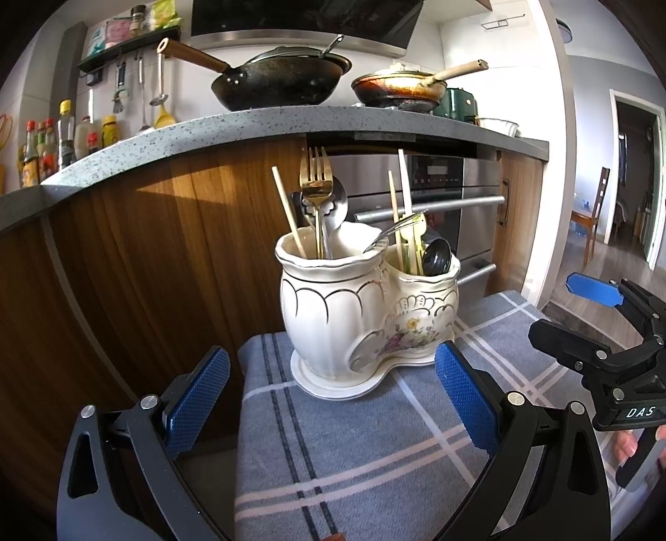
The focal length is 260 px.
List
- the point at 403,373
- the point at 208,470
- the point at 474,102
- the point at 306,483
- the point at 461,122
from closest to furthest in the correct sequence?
the point at 306,483 → the point at 403,373 → the point at 461,122 → the point at 208,470 → the point at 474,102

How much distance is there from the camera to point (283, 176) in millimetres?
375

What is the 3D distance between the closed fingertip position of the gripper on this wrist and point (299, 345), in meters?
0.08

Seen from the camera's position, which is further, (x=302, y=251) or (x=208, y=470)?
(x=208, y=470)

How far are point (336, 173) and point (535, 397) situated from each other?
17.06 inches

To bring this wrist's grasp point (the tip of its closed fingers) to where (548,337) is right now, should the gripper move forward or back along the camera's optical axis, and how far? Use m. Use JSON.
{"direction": "back", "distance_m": 0.032}

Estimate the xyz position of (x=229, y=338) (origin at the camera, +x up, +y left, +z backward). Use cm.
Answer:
(-12.0, 19.5, -44.4)

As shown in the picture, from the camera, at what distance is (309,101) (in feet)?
1.75

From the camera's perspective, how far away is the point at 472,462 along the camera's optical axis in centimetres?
15.1

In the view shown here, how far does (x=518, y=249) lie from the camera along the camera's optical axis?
0.83 m

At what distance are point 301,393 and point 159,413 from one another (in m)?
0.20

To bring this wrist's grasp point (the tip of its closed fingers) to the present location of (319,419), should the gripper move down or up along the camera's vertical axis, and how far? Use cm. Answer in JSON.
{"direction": "down", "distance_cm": 10.2}

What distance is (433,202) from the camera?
48.4 cm

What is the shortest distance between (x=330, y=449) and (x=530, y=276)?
121.9cm

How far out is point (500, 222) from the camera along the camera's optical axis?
0.69 meters

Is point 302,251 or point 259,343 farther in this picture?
point 259,343

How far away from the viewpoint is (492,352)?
0.26 metres

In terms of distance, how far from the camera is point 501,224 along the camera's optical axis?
0.70 meters

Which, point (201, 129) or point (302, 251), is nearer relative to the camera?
point (302, 251)

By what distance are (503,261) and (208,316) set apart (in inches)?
36.53

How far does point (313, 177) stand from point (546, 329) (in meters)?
0.20

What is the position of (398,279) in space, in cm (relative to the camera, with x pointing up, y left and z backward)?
(-0.3, -5.4, -21.0)

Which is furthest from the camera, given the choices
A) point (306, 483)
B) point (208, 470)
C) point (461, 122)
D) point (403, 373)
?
point (208, 470)

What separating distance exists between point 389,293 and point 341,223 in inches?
2.95

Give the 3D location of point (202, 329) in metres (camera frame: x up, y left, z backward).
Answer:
(-0.098, 0.235, -0.412)

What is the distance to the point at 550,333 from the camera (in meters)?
0.10

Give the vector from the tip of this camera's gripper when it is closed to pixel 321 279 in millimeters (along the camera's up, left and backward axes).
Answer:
(32, 7, -38)
